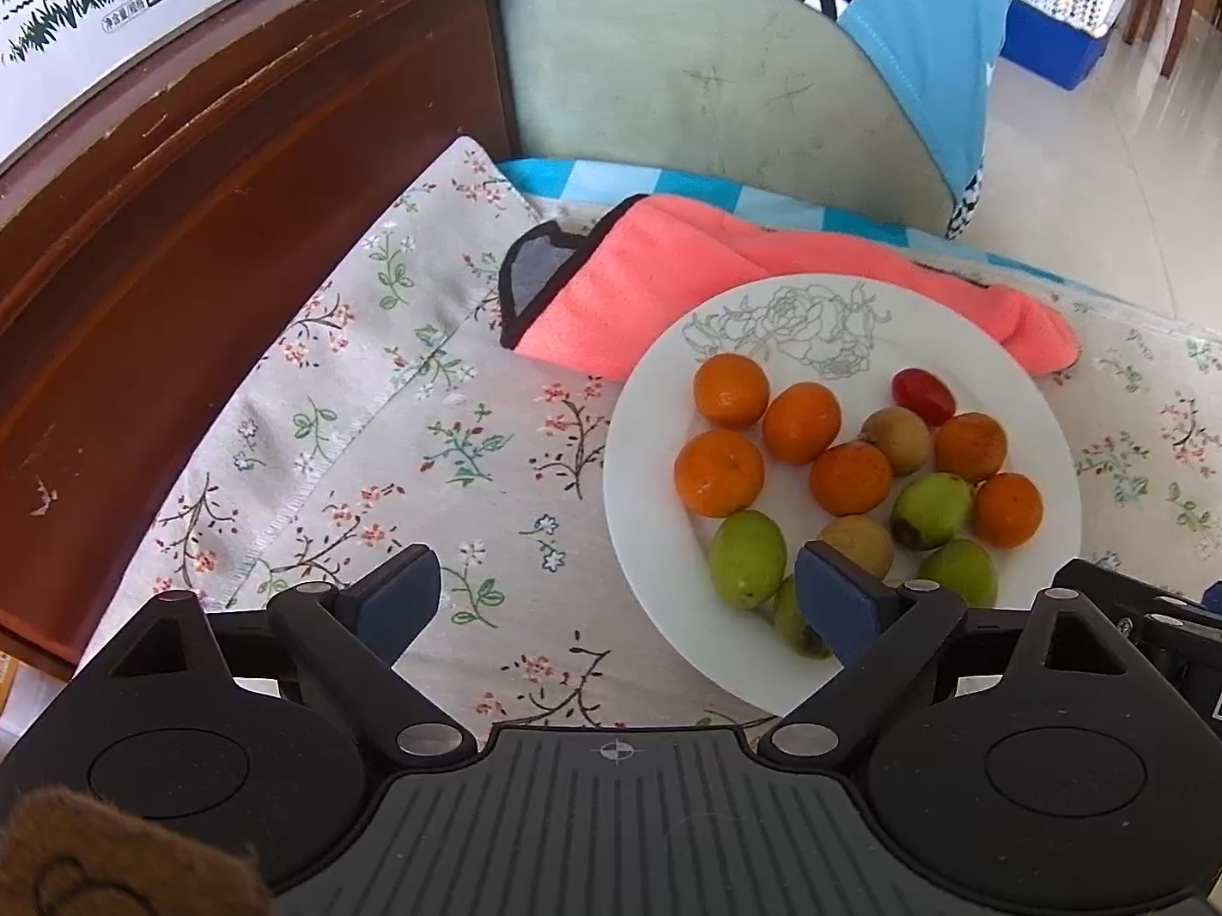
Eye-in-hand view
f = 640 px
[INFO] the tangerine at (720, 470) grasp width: 0.033 m
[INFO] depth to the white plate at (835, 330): 0.286 m
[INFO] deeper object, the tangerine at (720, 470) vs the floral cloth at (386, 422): The floral cloth
